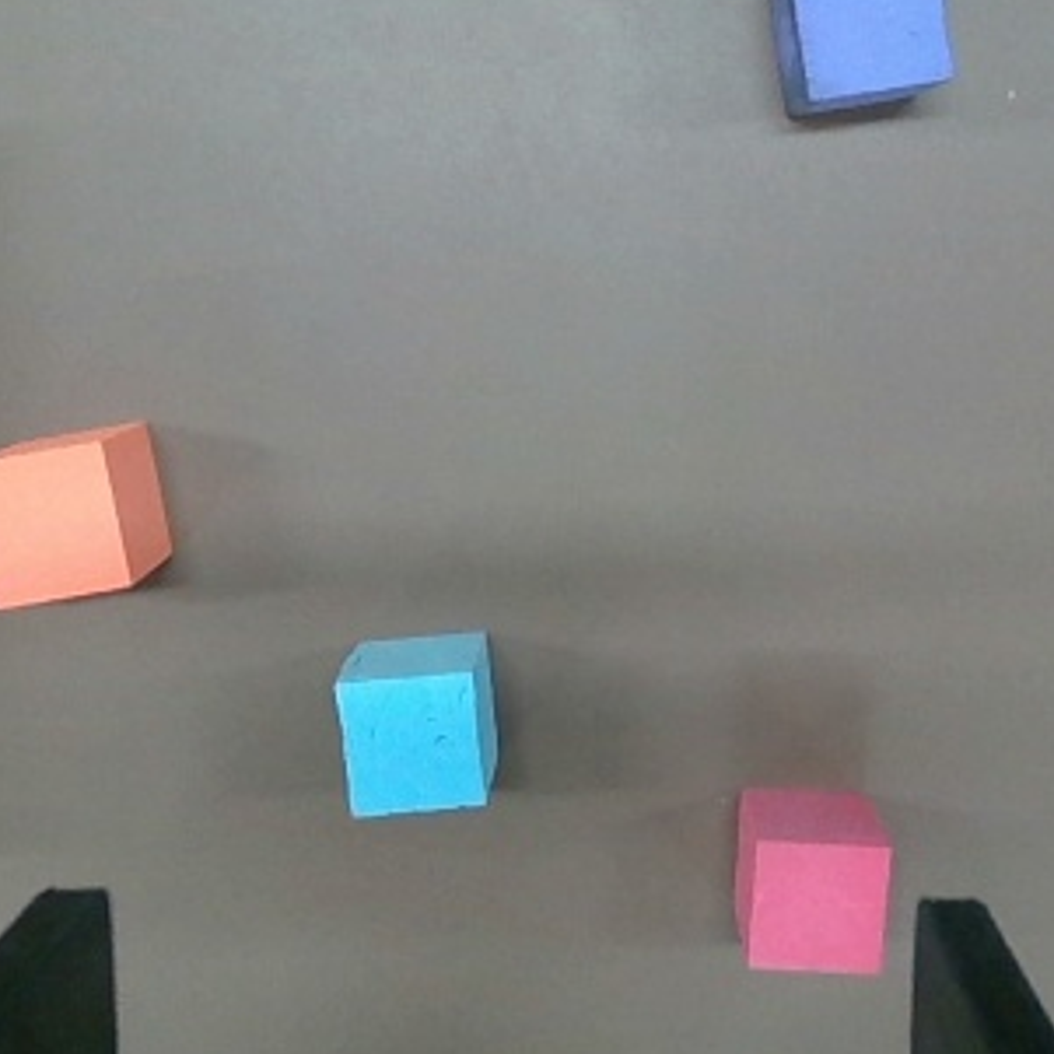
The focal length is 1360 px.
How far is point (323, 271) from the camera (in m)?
0.60
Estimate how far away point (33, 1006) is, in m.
0.13
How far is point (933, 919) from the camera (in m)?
0.15
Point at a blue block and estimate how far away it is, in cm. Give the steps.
Location: (411, 695)
Edges: (409, 637), (426, 812)
Size in the image = sqrt((426 - 409)^2 + (812 - 637)^2) = 176 px
True size ≈ 7.6 cm
Distance = focal length * true size / size in the image = 1360 * 7.6 / 176 = 58.7 cm
